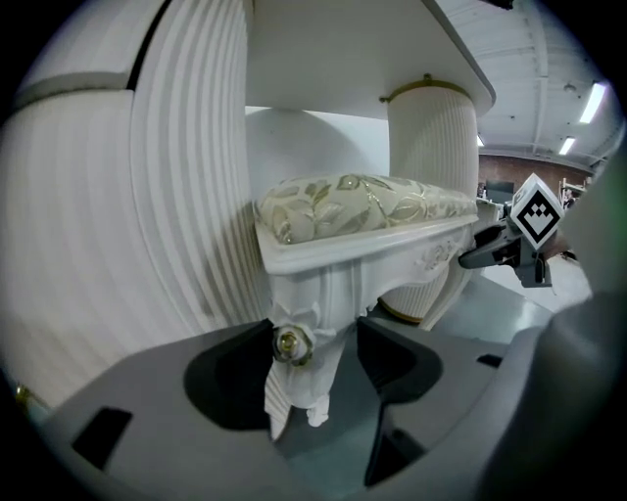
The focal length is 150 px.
What is the distance between the camera and the point at 433,165?
A: 0.127 m
B: 0.258 m
C: 0.181 m
=> B
Between the point at 410,145 and the point at 416,350, which is further from where the shot was taken?
A: the point at 416,350
B: the point at 410,145
=> B
which is deeper the point at 390,334 or the point at 417,134
A: the point at 417,134
B: the point at 390,334
=> A
So how far away from us is the point at 418,130 in this picture?
A: 0.079 m
B: 0.263 m
C: 0.144 m
D: 0.479 m
=> B
